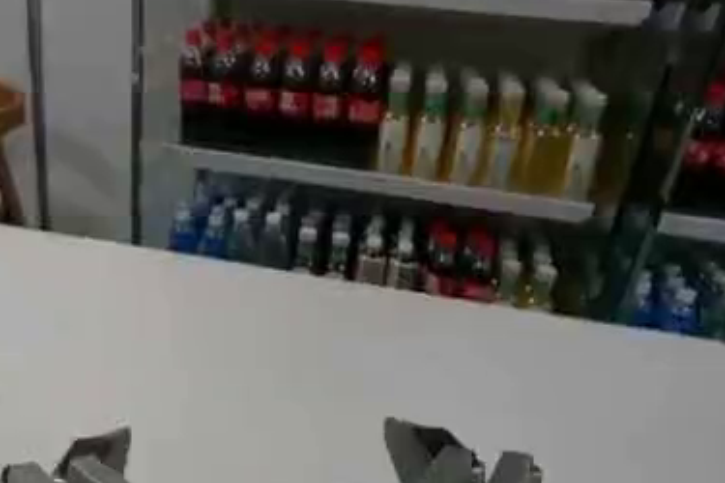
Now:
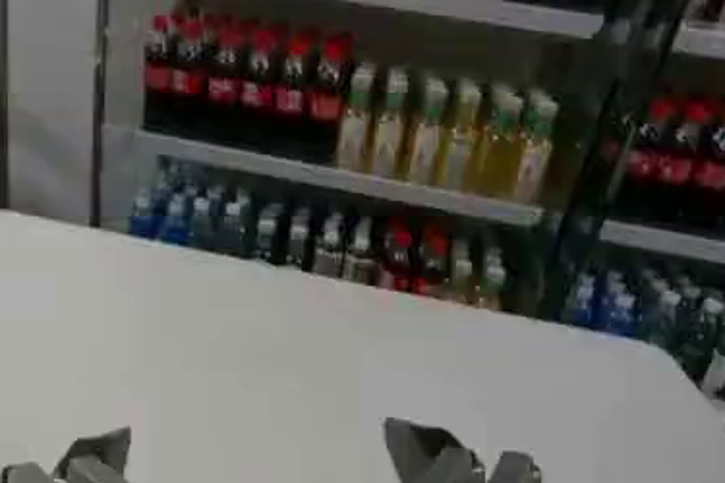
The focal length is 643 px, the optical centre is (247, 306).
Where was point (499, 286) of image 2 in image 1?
[550, 286]
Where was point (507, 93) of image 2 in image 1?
[551, 87]
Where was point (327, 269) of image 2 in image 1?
[371, 275]
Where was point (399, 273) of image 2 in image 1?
[444, 276]
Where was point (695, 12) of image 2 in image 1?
out of view
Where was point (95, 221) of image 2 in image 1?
[136, 237]
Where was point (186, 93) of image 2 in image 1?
[223, 105]
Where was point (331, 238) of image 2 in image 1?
[374, 243]
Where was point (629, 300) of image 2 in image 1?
[690, 295]
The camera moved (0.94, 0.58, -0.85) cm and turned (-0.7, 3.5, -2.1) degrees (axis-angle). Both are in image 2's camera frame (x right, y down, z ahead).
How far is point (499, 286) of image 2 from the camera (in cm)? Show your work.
Same point in image 1: (550, 286)
Lens distortion: small
Corrected for the turn = (550, 286) rotated by (0.7, -3.5, 2.1) degrees = (504, 289)
Shift in x = 504 - 499 = 5 px, too small to triangulate
Depth: about 136.7 cm
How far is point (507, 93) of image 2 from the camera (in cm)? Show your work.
Same point in image 1: (551, 87)
Lens distortion: small
Corrected for the turn = (551, 87) rotated by (0.7, -3.5, 2.1) degrees = (513, 95)
Shift in x = 513 - 507 = 6 px, too small to triangulate
Depth: about 126.9 cm
